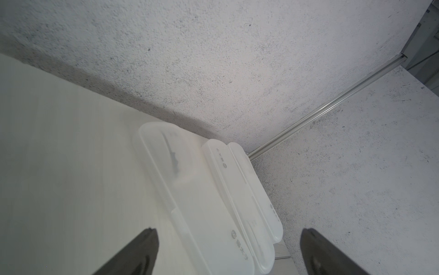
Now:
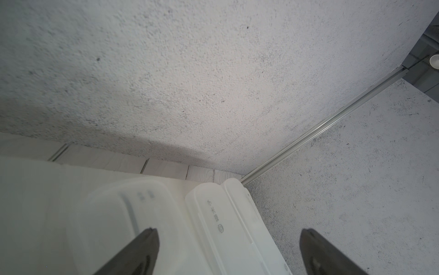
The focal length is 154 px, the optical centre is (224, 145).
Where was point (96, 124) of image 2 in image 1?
[140, 95]
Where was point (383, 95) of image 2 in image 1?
[381, 82]
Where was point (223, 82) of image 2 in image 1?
[231, 66]
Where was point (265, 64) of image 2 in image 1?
[264, 52]
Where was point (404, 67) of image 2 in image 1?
[403, 55]
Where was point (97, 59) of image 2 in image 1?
[148, 49]
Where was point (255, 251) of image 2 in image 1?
[248, 188]
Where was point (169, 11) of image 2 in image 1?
[196, 17]
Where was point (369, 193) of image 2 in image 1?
[358, 170]
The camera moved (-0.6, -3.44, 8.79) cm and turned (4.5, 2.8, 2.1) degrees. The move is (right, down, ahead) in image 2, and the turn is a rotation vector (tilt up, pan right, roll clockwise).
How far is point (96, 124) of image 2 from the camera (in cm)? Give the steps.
Match in image 1: (140, 95)
Lens distortion: small
Without the rotation = (140, 95) rotated by (-4.5, -2.8, -2.1) degrees = (130, 110)
Disparity in x = 130 − 96 = 34 px
Pixels from centre = 130 − 224 = -94 px
Depth = (focal length × move right − pixels from centre × move ahead) / disparity = (154 × (-0.6) − (-94) × 8.79) / 34 = (-92.4 − (-826.26)) / 34 = 733.86 / 34 = 21.6 cm
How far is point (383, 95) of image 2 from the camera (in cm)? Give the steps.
Match in image 1: (381, 82)
Lens distortion: small
Without the rotation = (381, 82) rotated by (-4.5, -2.8, -2.1) degrees = (360, 93)
Disparity in x = 360 − 383 = -23 px
Pixels from centre = 360 − 224 = 136 px
Depth = (focal length × move right − pixels from centre × move ahead) / disparity = (154 × (-0.6) − 136 × 8.79) / (-23) = (-92.4 − 1195.44) / (-23) = -1287.84 / (-23) = 56.0 cm
